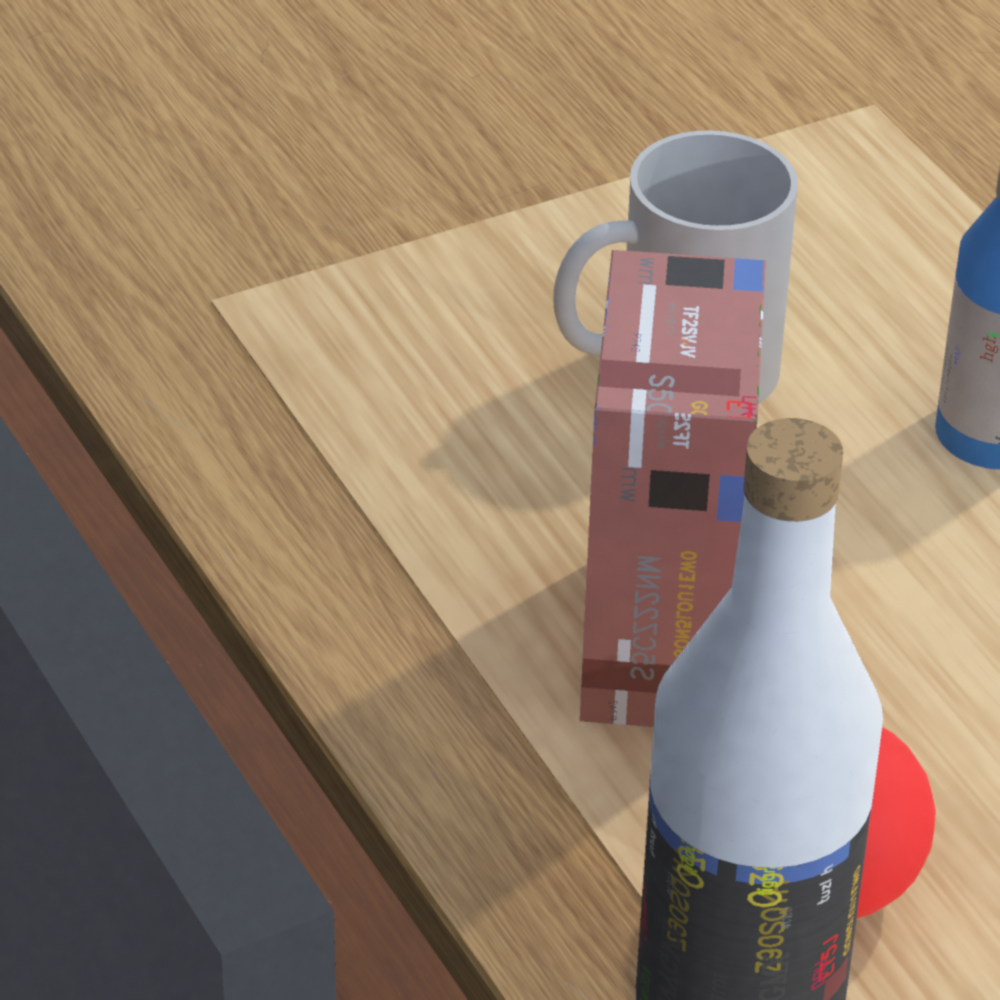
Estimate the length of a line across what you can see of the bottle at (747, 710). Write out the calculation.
Physical span ≈ 7.5 cm
Edges: (655, 704), (882, 720)
Span in the image = √((882 - 655)² + (720 - 704)²) = 228 px
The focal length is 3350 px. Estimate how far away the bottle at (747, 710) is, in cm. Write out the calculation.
Depth = focal length · physical span / span in the image = 3350 · 7.5 / 228 = 110.2 cm
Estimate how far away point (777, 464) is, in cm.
103.9
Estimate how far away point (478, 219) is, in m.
1.634
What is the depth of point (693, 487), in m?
1.285
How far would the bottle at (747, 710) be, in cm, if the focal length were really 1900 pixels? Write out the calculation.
Depth = focal length · physical span / span in the image = 1900 · 7.5 / 228 = 62.5 cm
